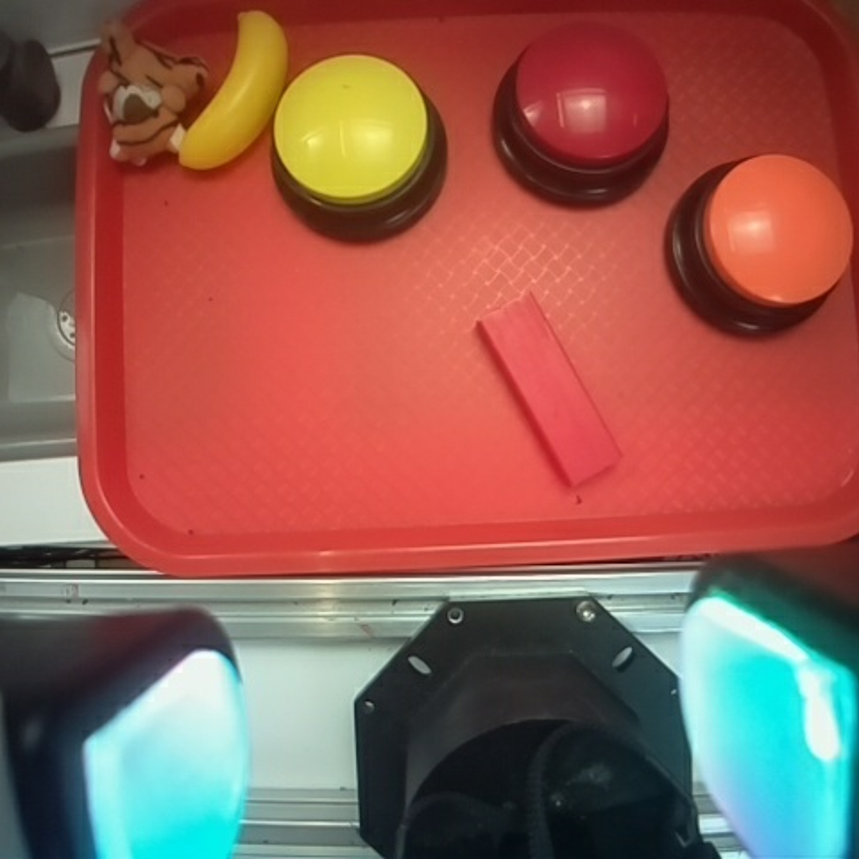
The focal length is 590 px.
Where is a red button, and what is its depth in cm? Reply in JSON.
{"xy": [586, 93], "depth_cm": 26.1}
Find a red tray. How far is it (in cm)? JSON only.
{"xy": [460, 519], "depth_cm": 28.8}
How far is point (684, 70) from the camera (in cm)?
29.6
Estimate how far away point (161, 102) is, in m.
0.272
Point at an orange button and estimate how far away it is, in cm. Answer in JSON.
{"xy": [768, 240], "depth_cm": 25.8}
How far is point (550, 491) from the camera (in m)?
0.289
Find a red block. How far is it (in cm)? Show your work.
Position in the image: (548, 391)
Opposite edges: (502, 308), (597, 477)
Apparent size = sqrt((597 - 502)^2 + (477 - 308)^2) = 194 px
Actual size: about 9.1 cm
Distance = focal length * actual size / apparent size = 590 * 9.1 / 194 = 27.7 cm
